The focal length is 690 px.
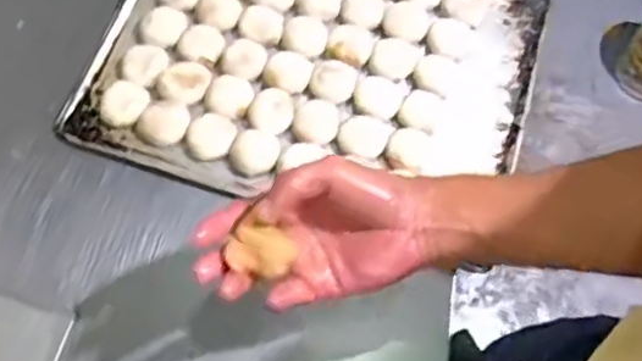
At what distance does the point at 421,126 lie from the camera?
71.8 cm

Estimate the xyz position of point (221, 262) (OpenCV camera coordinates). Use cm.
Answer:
(-7.1, 5.8, 49.5)

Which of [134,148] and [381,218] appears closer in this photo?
[381,218]

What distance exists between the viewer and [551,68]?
2.00 meters

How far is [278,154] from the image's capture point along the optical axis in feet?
2.36

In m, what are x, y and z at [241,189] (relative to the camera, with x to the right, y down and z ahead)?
(-0.082, 0.008, 0.706)

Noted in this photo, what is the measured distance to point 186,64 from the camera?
73.2cm

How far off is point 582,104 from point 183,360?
138.0 cm

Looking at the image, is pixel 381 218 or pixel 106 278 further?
pixel 106 278

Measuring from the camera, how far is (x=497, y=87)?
2.473 feet

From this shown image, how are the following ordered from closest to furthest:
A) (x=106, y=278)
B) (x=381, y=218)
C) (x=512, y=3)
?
(x=381, y=218)
(x=106, y=278)
(x=512, y=3)

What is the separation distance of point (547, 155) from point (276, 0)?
3.630ft

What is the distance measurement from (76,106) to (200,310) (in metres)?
0.28

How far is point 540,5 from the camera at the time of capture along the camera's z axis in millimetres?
782

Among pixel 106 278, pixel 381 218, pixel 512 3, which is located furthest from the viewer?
pixel 512 3

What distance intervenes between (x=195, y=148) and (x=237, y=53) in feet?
0.37

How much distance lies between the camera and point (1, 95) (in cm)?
78.2

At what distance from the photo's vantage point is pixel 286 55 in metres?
0.74

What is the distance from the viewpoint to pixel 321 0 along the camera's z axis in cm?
77.3

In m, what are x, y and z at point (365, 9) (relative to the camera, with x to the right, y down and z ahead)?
(0.051, -0.197, 0.775)

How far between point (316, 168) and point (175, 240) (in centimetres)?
26.4

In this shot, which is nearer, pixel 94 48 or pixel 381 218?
pixel 381 218

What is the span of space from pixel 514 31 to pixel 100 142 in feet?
1.56
